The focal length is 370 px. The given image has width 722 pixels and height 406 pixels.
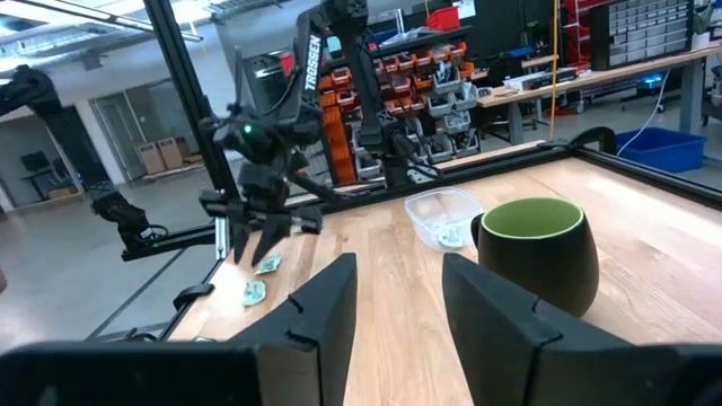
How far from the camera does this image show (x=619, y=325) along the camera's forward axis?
316 millimetres

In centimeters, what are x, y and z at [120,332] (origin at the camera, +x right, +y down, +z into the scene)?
(-152.8, 80.5, 227.1)

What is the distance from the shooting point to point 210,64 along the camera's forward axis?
16.368ft

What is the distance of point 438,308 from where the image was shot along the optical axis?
39.7 centimetres

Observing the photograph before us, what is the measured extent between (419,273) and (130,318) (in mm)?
2631

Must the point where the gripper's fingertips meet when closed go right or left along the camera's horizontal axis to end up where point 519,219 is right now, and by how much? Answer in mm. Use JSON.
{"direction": "right", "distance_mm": 141}

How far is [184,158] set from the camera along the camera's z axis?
520.3 cm

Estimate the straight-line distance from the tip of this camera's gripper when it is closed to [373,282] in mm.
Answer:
375

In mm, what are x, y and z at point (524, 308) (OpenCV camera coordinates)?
(30, 19, 68)

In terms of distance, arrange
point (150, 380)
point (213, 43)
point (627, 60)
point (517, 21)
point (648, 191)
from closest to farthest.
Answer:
point (150, 380) < point (648, 191) < point (627, 60) < point (517, 21) < point (213, 43)

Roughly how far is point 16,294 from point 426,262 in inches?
168.98

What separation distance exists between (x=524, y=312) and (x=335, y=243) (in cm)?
56.2

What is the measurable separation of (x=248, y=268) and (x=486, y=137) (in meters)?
3.013

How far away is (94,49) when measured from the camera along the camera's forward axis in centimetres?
471.0

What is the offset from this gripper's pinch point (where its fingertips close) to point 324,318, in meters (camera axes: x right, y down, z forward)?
(-0.017, 0.002, -0.043)

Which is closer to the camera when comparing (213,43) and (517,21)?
(517,21)

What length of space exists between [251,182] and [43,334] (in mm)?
2977

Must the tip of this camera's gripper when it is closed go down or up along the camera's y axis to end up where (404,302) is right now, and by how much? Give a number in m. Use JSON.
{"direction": "down", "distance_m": 0.095}

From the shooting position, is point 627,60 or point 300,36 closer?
point 300,36

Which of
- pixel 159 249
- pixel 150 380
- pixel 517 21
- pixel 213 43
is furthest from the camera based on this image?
pixel 213 43

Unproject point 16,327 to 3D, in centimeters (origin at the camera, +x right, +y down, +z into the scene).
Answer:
(-256.4, 91.1, 267.1)

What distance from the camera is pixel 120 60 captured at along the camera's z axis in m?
4.795

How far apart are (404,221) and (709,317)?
402 millimetres

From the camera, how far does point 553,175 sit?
0.673 m

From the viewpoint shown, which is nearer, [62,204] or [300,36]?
[300,36]

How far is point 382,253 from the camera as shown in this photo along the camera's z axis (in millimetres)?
546

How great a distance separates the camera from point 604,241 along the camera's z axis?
0.440 m
